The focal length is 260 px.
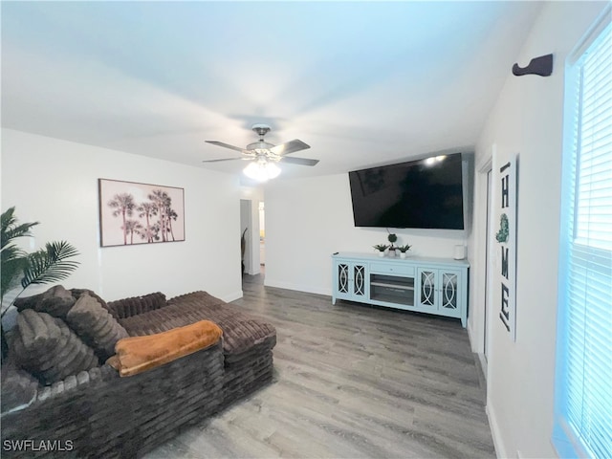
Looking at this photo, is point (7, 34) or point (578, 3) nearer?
point (578, 3)

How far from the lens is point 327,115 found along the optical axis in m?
2.03

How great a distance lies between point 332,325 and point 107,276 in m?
2.89

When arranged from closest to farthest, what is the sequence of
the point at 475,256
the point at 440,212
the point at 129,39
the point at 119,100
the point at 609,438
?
1. the point at 609,438
2. the point at 129,39
3. the point at 119,100
4. the point at 475,256
5. the point at 440,212

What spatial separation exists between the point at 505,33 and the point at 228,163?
3250 millimetres

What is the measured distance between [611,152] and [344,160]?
10.1 ft

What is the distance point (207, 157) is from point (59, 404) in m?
2.75

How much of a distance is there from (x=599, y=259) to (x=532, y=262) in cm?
49

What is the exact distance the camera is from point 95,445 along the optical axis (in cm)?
148

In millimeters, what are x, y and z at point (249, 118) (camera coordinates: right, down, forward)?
(-454, -888, 2043)

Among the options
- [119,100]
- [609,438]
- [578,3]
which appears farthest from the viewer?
[119,100]

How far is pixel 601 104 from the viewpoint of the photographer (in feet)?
2.20

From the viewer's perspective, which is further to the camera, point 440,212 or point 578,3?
point 440,212

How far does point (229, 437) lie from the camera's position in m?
1.78

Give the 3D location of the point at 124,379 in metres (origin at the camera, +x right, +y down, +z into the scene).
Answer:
(-1.11, 0.92, 1.58)

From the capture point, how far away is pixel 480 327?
107 inches

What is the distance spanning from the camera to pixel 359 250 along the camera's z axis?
4672 mm

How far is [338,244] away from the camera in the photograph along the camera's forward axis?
4.87 m

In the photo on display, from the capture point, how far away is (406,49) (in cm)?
126

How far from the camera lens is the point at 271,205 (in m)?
5.55

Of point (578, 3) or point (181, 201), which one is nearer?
point (578, 3)

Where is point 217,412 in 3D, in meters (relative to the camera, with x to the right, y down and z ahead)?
(-0.69, 1.43, 2.00)

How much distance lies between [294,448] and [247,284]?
433 centimetres
